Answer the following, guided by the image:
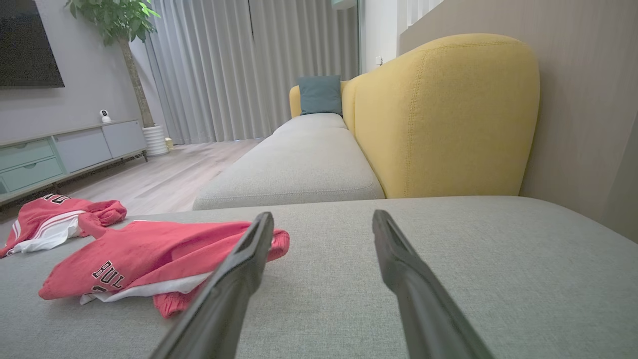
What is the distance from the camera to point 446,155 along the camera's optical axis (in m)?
0.553

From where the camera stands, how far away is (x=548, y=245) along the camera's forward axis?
306 mm

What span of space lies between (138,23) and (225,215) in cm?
350.8

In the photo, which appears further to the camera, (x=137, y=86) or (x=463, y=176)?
(x=137, y=86)

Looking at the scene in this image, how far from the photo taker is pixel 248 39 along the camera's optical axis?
10.893 feet

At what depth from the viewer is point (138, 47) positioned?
3182 millimetres

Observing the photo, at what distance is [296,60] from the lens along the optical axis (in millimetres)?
3403

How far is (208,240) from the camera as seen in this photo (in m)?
0.257

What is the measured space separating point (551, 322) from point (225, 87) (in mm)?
4082

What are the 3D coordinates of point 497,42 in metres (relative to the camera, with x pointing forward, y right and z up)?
(0.486, 0.366, 0.322)

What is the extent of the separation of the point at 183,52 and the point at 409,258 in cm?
437.0

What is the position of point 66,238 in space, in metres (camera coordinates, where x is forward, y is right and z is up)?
(0.427, -0.458, -0.070)

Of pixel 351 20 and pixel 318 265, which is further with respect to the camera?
pixel 351 20

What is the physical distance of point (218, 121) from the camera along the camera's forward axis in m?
3.733

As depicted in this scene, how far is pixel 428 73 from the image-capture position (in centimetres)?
51.0

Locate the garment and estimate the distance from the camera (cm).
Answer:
(149, 249), 25.4 cm

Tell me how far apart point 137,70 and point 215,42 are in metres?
1.083

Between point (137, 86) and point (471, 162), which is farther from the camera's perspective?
point (137, 86)
